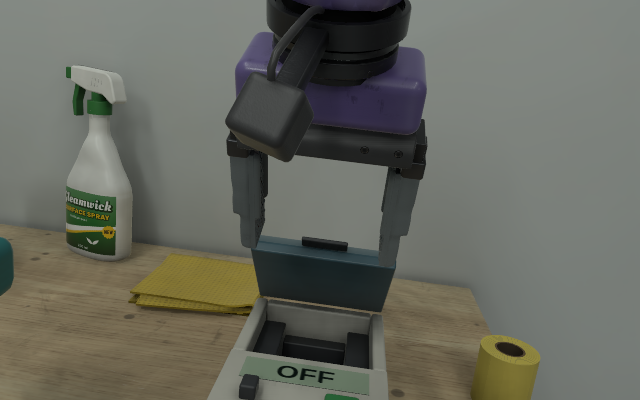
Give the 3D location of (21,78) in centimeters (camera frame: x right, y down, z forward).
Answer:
(-45.9, -18.7, 79.7)

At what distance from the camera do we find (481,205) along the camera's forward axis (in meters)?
0.780

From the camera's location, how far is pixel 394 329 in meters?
0.646

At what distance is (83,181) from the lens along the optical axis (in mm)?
729

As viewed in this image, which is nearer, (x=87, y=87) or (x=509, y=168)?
(x=87, y=87)

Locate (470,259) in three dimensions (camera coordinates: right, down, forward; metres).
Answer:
(0.233, 0.092, 0.801)

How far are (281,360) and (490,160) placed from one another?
0.481 meters

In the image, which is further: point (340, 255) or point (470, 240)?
point (470, 240)

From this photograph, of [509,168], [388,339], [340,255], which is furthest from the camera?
[509,168]

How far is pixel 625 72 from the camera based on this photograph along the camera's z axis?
71.9 centimetres

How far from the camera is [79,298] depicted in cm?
63.4

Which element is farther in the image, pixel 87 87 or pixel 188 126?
pixel 188 126

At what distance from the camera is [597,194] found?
0.761m

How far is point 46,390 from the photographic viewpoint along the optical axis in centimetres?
46.1

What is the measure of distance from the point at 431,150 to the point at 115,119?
0.484 meters

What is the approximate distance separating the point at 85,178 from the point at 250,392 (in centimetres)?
48.7

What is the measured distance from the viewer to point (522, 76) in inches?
28.83

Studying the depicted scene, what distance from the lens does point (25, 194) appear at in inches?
33.15

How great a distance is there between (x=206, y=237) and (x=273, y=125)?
67.4cm

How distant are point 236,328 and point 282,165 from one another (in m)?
0.279

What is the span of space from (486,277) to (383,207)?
1.739 ft

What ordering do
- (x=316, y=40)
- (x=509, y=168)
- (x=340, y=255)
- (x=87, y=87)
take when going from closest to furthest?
(x=316, y=40)
(x=340, y=255)
(x=87, y=87)
(x=509, y=168)

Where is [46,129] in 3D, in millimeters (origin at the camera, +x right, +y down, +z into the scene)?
(-429, -111, 813)
